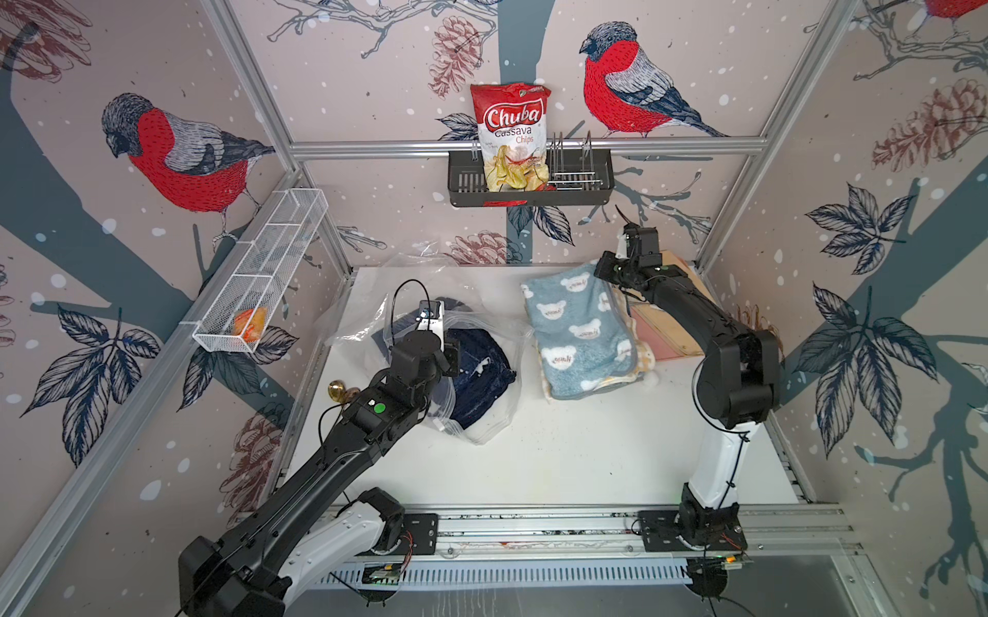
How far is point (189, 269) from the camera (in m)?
0.69
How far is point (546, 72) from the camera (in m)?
0.86
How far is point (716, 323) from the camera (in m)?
0.58
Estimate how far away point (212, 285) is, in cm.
70.0
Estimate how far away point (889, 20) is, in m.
0.66
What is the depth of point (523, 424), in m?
0.90
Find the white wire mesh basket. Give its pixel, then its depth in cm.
(240, 307), 73.2 cm
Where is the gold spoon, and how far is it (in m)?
(334, 388), 0.942 m
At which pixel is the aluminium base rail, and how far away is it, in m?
(747, 533), 0.751 m
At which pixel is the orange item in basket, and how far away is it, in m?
(250, 325), 0.673 m
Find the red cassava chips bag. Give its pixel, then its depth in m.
(510, 116), 0.831 m
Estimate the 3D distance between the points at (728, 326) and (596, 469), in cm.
45.4
